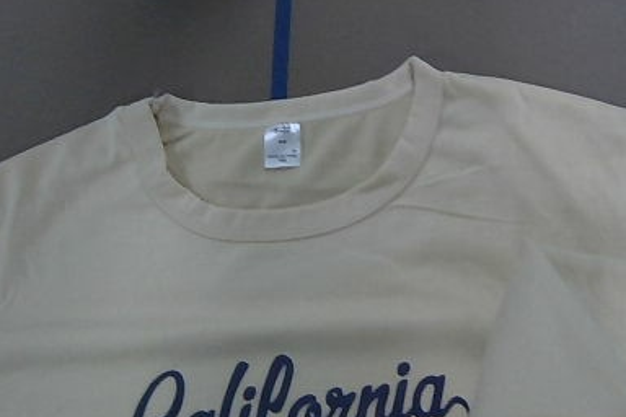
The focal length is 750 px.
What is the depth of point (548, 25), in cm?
44.1
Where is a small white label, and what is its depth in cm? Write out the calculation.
Position in the image: (282, 140)
Edges: (282, 124), (282, 166)
Size in the image = 166 − 124 = 42 px
Real size ≈ 2.5 cm
Depth = focal length × real size ÷ size in the image = 750 × 2.5 ÷ 42 = 44.6 cm
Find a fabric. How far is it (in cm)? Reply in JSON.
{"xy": [282, 333], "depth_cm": 40.0}
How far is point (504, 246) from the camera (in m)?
0.400
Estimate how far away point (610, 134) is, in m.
0.413
